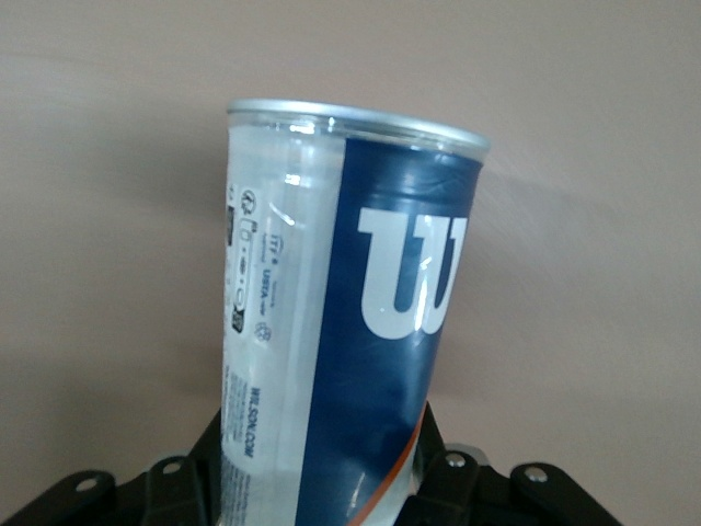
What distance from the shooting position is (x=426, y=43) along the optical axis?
17.4 cm

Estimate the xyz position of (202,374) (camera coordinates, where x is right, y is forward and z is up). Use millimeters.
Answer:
(-74, 208, -54)

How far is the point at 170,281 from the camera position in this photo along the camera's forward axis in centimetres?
20.0

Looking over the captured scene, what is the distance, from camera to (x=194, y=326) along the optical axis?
0.667ft

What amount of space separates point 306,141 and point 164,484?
9.0 centimetres

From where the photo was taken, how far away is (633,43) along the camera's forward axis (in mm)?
169

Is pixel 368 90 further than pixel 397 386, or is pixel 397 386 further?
pixel 368 90

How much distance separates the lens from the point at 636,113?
0.173 meters

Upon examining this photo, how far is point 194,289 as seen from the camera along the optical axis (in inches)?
7.88

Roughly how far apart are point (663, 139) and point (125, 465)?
0.297 meters

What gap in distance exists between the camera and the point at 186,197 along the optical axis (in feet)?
0.632

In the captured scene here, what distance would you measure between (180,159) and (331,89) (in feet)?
0.244

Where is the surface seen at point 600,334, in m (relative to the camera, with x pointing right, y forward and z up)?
(0.111, 0.189, -0.032)

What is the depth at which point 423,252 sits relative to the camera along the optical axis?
0.104m

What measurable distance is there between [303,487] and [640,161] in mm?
180

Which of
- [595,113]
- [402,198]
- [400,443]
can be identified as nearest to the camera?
[402,198]

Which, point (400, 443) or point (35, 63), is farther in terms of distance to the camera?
point (35, 63)

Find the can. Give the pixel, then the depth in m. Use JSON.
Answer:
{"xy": [351, 330], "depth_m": 0.105}
